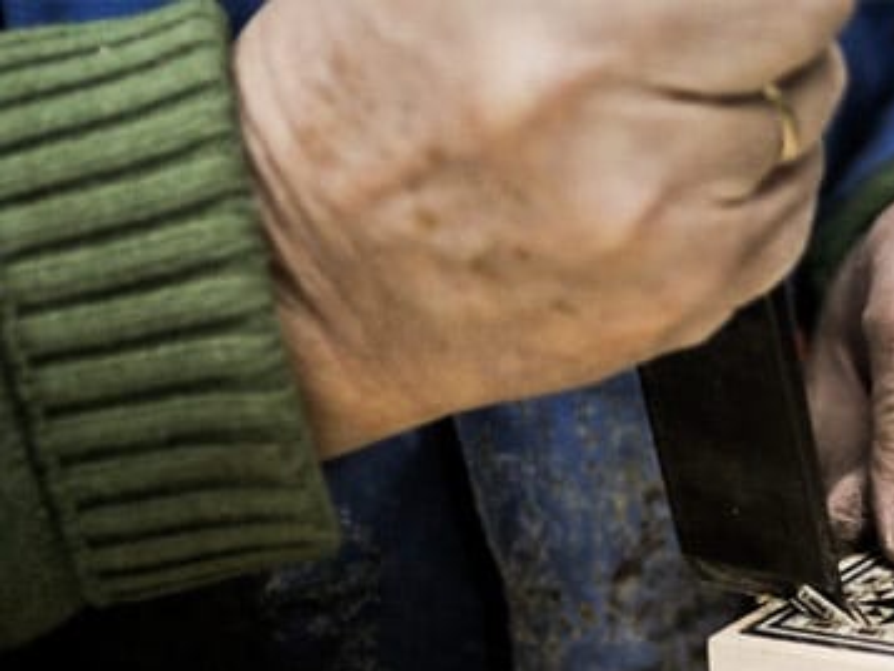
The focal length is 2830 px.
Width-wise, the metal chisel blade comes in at 1.5in.
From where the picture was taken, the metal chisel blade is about 28.2in away.
